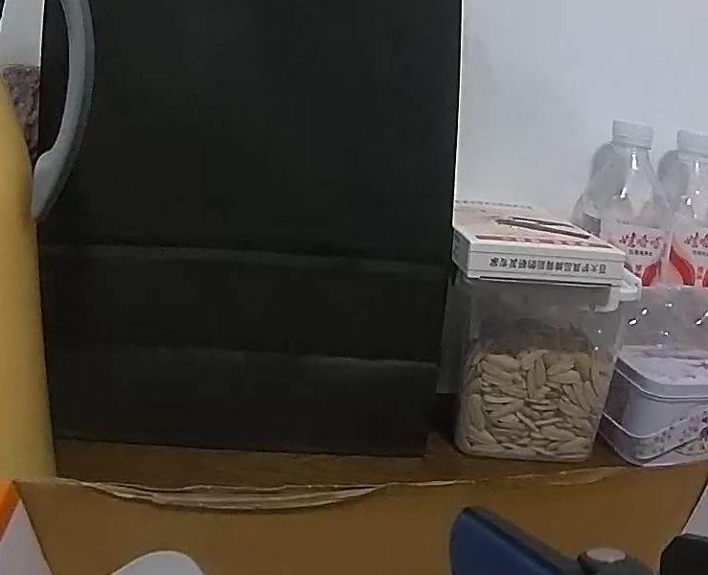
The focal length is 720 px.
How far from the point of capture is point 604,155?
0.543 m

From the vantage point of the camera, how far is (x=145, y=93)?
408 millimetres

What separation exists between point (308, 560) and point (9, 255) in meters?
0.195

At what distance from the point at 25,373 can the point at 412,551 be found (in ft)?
0.679

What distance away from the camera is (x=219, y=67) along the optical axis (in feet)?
1.336

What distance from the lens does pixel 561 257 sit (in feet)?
1.305

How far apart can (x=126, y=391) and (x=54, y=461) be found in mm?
76

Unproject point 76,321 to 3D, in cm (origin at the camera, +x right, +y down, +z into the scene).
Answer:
(-17.4, 2.0, 42.7)

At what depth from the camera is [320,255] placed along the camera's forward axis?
43.1cm

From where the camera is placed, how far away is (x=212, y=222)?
16.76 inches

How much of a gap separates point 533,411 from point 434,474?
7.6 centimetres

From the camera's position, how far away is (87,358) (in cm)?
43.2

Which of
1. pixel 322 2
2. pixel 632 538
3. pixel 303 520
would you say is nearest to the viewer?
pixel 303 520

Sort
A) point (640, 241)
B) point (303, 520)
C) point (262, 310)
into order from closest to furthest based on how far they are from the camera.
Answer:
point (303, 520) → point (262, 310) → point (640, 241)

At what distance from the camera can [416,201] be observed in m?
0.425

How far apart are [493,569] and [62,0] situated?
29.9cm

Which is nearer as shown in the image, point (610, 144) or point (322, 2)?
point (322, 2)

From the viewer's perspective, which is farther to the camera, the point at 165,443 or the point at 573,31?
the point at 573,31

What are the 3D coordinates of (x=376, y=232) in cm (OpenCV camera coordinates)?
(1.4, -3.3, 42.9)

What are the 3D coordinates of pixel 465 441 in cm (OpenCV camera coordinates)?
(7.5, 10.0, 46.3)

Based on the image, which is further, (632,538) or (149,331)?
(149,331)

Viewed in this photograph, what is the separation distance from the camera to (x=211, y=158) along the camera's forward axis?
1.372 ft

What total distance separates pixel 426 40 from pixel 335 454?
0.262 metres
